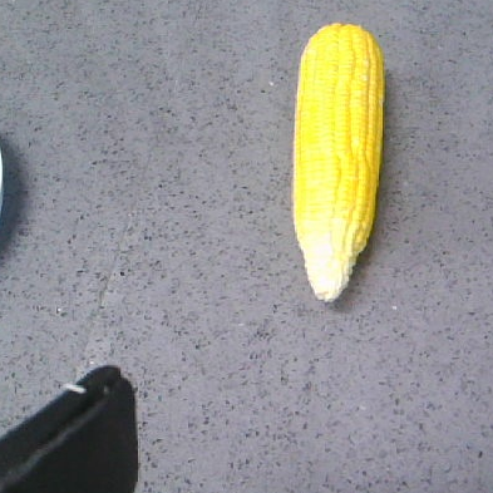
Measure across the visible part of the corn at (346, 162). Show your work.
True size ≈ 4.5 cm
Opposite edges: (294, 160), (379, 164)
Apparent size = √((379 - 294)² + (164 - 160)²) = 85 px
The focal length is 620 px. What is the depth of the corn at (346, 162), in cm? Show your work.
Distance from the camera = focal length · true size / apparent size = 620 · 4.5 / 85 = 32.8 cm
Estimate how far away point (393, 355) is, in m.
0.297
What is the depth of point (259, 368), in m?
0.295
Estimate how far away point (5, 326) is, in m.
0.309
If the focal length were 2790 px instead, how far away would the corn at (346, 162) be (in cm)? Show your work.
Distance from the camera = focal length · true size / apparent size = 2790 · 4.5 / 85 = 147.7 cm
